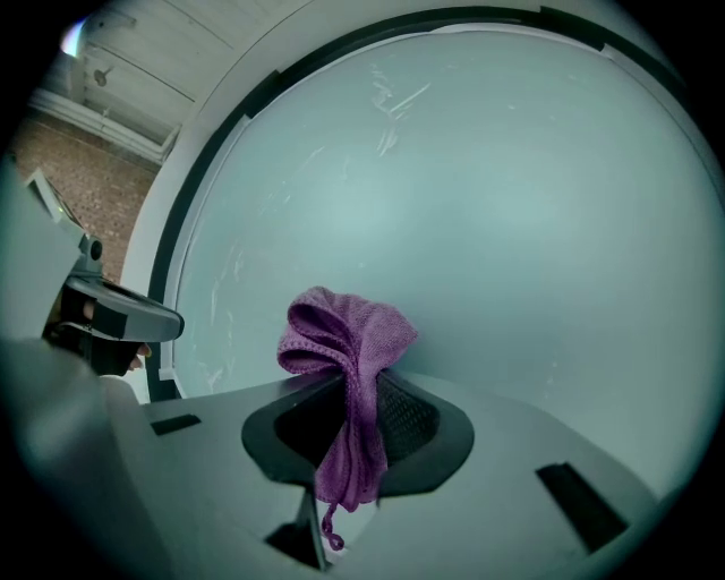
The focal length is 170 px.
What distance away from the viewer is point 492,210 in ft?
0.34

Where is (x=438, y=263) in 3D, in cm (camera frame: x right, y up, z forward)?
(5.5, 1.7, 11.6)

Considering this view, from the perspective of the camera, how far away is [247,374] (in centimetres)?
18.9

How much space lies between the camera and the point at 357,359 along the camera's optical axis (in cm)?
9.4

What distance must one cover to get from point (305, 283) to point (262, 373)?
125 mm

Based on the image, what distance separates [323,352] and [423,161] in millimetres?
180

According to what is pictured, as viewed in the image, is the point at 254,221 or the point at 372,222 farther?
the point at 254,221

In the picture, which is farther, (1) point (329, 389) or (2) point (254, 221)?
(2) point (254, 221)

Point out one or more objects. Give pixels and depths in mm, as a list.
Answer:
- cloth [339,334]: 98 mm

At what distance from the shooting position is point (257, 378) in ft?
0.59

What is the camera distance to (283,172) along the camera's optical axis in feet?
0.77

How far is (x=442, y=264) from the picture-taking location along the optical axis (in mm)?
115

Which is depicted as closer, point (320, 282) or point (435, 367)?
point (435, 367)

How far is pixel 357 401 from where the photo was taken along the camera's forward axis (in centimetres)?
8.7

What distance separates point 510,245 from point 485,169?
7.2cm

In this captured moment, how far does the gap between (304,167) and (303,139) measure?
0.09 meters

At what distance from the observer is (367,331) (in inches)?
3.94

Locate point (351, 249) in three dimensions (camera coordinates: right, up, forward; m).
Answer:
(-0.010, 0.033, 0.150)
